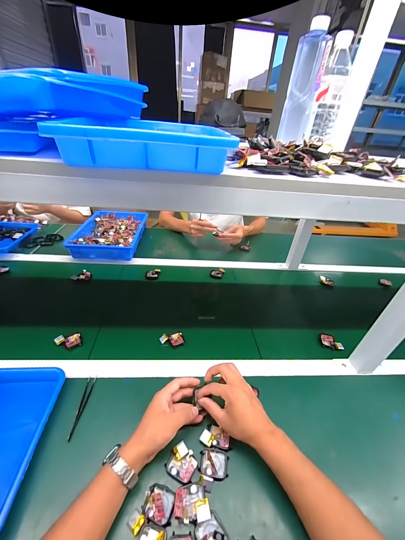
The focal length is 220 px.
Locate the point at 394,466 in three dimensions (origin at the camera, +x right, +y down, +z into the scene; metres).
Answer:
(0.329, 0.337, 0.384)

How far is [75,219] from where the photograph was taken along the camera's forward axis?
1.134 metres

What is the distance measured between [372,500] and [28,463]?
0.542 meters

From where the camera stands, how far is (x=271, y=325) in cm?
77.0

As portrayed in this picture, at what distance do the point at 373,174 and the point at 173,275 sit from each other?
58.7 centimetres

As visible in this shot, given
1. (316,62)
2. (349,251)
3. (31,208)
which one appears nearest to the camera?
(316,62)

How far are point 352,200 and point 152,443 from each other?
46.7 centimetres

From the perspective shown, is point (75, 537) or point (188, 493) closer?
point (75, 537)

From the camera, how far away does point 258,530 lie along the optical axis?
317mm

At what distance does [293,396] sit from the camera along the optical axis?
472mm

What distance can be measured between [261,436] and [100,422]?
0.292 m

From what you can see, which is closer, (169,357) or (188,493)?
(188,493)

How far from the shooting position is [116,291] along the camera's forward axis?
72.0cm

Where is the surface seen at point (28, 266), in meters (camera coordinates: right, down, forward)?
(-0.582, -0.011, 0.751)

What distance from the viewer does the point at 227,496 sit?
0.346 meters

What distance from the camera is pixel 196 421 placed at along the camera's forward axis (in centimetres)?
40.5

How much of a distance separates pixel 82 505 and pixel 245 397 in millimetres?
255

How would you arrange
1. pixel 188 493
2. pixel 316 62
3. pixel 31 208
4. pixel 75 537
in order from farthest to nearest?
pixel 31 208, pixel 316 62, pixel 188 493, pixel 75 537

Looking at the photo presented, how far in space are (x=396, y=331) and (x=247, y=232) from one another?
619 millimetres

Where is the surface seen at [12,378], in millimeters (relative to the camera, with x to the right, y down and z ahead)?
(-379, 217, 449)

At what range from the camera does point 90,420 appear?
415mm

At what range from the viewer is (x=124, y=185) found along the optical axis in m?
0.318

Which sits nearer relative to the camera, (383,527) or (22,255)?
(383,527)
